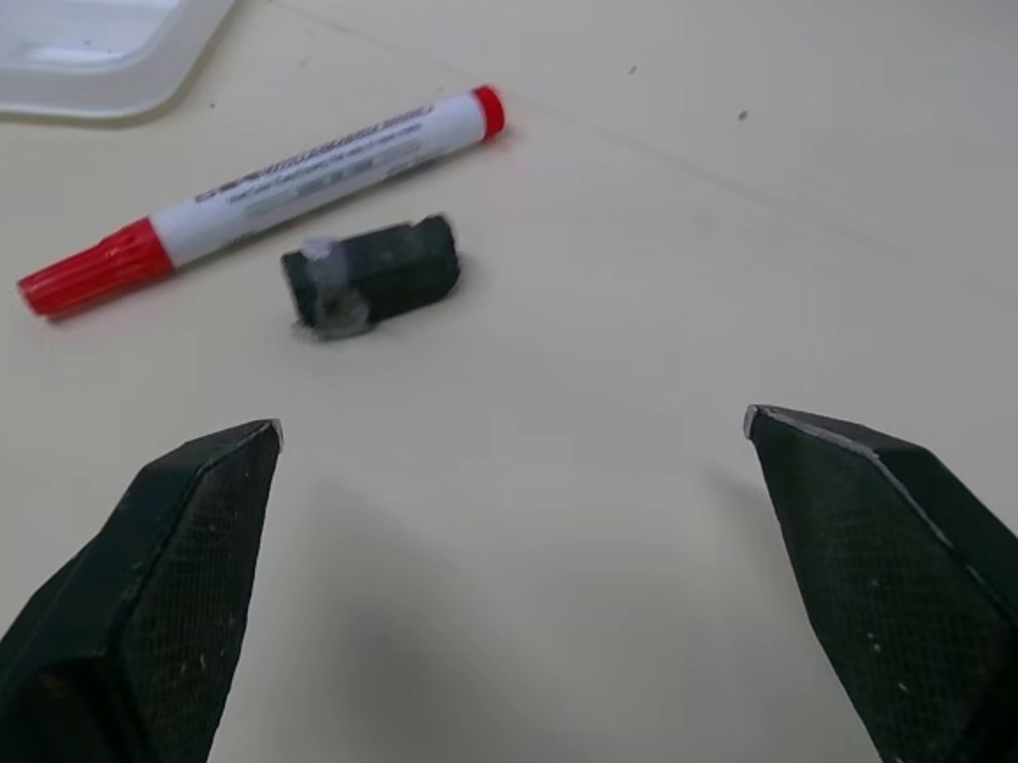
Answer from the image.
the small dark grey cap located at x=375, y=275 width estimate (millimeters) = 19
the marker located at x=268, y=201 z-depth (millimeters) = 162
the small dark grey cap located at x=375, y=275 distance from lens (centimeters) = 14.5
